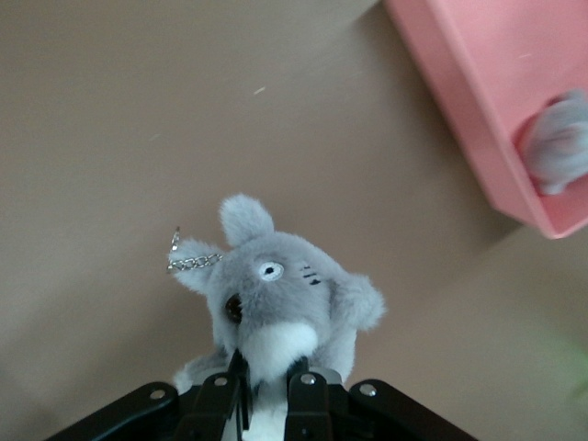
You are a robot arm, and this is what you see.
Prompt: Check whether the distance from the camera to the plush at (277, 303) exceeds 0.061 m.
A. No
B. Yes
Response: B. Yes

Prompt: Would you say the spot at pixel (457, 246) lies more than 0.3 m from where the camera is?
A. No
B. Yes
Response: B. Yes

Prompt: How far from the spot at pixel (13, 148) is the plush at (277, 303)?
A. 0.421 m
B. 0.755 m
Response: A. 0.421 m

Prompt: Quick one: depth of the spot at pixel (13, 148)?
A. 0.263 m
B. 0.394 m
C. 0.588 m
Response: B. 0.394 m

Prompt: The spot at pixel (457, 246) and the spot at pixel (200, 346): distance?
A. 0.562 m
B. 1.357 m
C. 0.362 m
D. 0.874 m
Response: C. 0.362 m

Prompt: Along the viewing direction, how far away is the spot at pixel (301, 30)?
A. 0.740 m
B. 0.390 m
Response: B. 0.390 m

